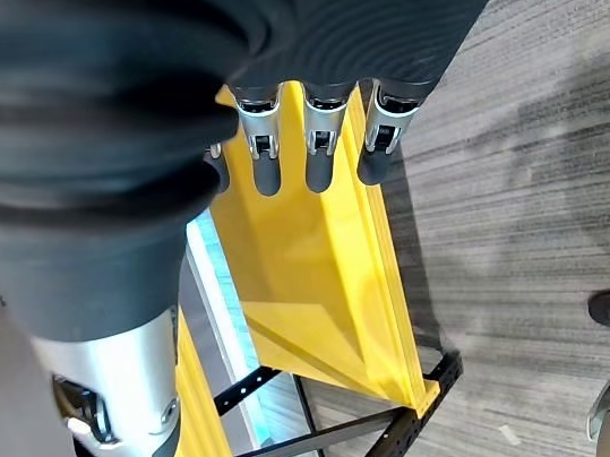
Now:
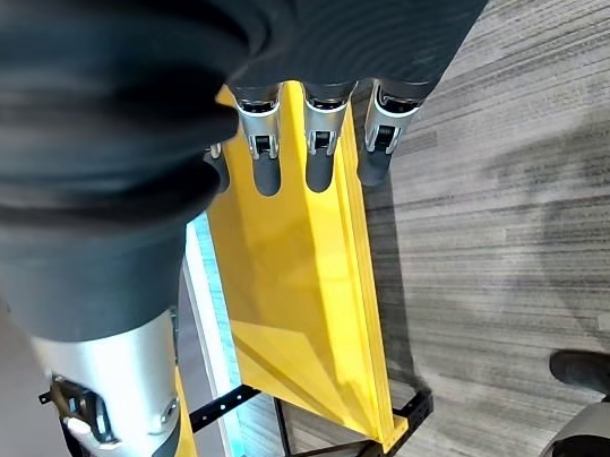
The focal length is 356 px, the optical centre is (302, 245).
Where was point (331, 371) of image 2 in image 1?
[353, 342]
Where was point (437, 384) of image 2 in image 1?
[465, 343]
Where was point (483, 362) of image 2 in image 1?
[514, 315]
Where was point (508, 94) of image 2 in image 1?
[523, 14]
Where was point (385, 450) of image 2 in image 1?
[419, 416]
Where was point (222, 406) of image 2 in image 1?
[242, 390]
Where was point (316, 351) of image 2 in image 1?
[336, 322]
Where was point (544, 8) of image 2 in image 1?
out of view
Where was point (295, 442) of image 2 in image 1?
[320, 419]
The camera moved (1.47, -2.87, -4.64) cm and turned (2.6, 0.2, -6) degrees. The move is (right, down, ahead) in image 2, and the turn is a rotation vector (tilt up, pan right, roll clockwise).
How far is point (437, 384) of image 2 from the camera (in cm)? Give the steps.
Same point in image 1: (465, 343)
Lens distortion: small
With the camera's turn undone = (465, 343) rotated by (-2.6, -0.2, 6) degrees = (454, 377)
Disparity in x = 454 - 437 = 17 px
Pixels from centre = 454 - 302 = 152 px
Depth = (focal length * move right - pixels from centre * move ahead) / disparity = (356 * 1.47 - 152 * (-4.64)) / 17 = (523.32 - (-705.28)) / 17 = 1228.6 / 17 = 72.3 cm
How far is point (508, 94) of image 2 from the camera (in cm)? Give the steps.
Same point in image 1: (523, 14)
Lens distortion: small
With the camera's turn undone = (523, 14) rotated by (-2.6, -0.2, 6) degrees = (537, 60)
Disparity in y = 60 - 94 = -34 px
Pixels from centre = 60 - 245 = -185 px
Depth = (focal length * move down - pixels from centre * move ahead) / disparity = (356 * (-2.87) - (-185) * (-4.64)) / (-34) = (-1021.72 - 858.4) / (-34) = -1880.12 / (-34) = 55.3 cm
